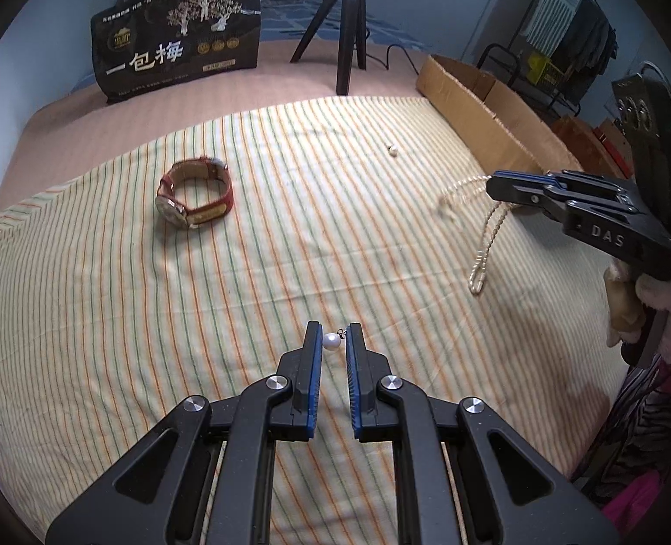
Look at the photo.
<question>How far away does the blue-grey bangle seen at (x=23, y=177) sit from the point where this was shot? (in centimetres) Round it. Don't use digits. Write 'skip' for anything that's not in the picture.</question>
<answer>skip</answer>
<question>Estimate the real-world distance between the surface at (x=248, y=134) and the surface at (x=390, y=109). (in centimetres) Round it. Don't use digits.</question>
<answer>eighteen centimetres</answer>
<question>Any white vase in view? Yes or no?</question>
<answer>no</answer>
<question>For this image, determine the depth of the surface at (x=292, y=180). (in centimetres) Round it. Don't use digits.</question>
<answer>twenty centimetres</answer>
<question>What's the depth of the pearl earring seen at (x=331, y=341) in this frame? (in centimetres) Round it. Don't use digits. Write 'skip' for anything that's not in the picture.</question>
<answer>twelve centimetres</answer>
